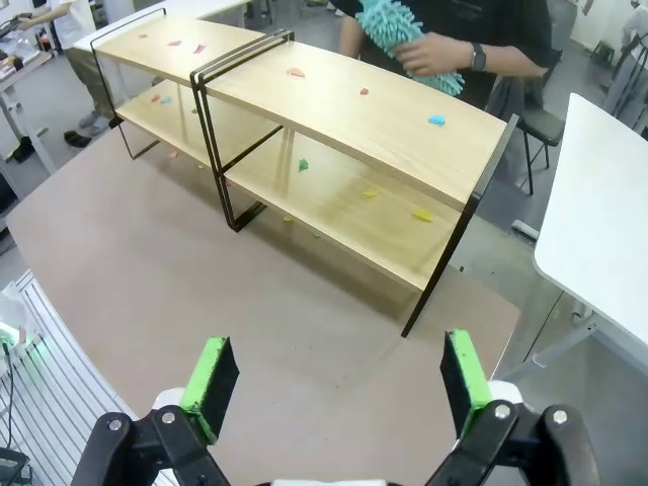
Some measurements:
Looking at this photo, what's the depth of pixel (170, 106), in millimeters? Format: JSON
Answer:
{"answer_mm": 748}
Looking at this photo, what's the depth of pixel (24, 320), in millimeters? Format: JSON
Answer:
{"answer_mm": 719}
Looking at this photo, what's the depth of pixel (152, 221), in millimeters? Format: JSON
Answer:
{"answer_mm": 759}
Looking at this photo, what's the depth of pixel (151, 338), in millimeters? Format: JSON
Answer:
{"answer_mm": 606}
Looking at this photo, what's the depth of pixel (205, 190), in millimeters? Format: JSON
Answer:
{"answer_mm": 814}
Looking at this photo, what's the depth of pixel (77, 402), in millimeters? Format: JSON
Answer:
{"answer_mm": 643}
